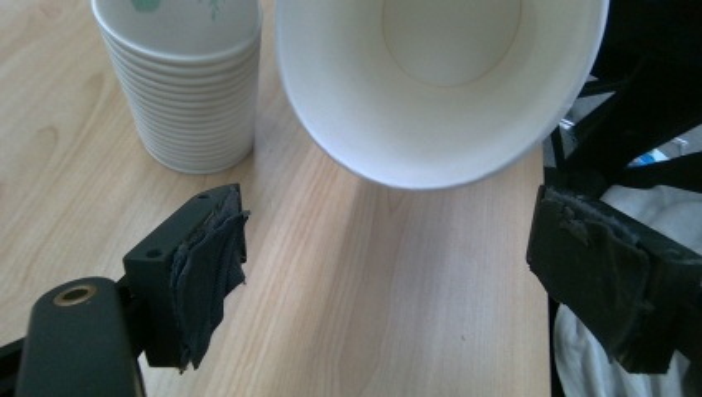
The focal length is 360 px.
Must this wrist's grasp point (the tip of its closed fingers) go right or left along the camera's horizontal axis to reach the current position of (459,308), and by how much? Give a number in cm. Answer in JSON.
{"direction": "right", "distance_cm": 6.2}

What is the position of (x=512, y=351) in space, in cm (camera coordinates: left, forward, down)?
(-10.5, 23.1, 9.9)

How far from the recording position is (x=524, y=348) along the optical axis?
235 millimetres

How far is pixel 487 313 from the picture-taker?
239 mm

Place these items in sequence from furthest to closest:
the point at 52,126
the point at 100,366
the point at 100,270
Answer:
the point at 52,126
the point at 100,270
the point at 100,366

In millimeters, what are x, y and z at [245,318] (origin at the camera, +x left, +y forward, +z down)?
(58, 199, 67)

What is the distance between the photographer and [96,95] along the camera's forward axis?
239 mm

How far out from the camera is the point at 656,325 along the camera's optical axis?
0.211 ft

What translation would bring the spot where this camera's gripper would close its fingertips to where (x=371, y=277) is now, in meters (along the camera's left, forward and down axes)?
(-0.004, 0.116, 0.043)

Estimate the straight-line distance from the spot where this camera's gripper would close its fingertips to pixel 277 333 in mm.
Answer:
121

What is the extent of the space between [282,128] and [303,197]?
5.9 centimetres

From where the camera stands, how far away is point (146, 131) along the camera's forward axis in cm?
20.4

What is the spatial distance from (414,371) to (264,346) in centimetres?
8.8

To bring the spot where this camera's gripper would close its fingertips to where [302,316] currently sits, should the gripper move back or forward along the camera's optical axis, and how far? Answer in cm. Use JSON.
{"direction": "forward", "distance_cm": 9.4}

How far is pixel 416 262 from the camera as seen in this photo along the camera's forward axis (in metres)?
0.243

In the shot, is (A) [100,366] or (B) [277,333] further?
(B) [277,333]

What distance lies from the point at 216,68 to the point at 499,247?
0.730 ft

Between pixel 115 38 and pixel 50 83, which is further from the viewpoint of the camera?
pixel 50 83

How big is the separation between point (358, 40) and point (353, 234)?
13.9 centimetres

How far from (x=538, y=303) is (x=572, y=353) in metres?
0.037

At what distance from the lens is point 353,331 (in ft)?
0.694

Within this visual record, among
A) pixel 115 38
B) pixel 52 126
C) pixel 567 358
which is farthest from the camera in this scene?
pixel 567 358

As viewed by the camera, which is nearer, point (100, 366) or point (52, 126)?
point (100, 366)

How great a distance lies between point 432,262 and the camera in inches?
9.71

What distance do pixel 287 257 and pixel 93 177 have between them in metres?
0.125

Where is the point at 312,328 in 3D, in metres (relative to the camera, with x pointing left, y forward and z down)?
(0.022, 0.206, 0.074)

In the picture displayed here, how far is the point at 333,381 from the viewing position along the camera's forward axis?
196 mm
